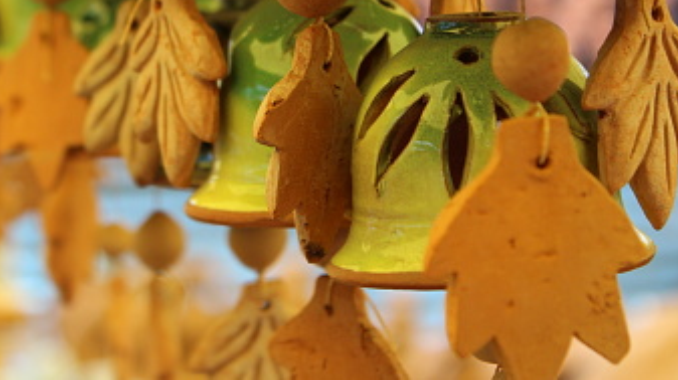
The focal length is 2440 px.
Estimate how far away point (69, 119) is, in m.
0.801
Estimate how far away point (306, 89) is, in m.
0.618
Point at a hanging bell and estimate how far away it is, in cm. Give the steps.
Location: (431, 143)
Edge pixels: (343, 280), (516, 15)
Apparent size = √((516 − 343)² + (280 − 15)²) = 316 px
True size ≈ 7.9 cm
Distance from the camera = focal length × true size ÷ apparent size = 2440 × 7.9 ÷ 316 = 61.0 cm
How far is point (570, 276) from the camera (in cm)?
55.6
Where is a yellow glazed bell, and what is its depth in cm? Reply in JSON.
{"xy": [262, 73], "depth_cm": 68.0}
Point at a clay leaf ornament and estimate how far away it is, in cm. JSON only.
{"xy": [648, 99], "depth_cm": 59.3}
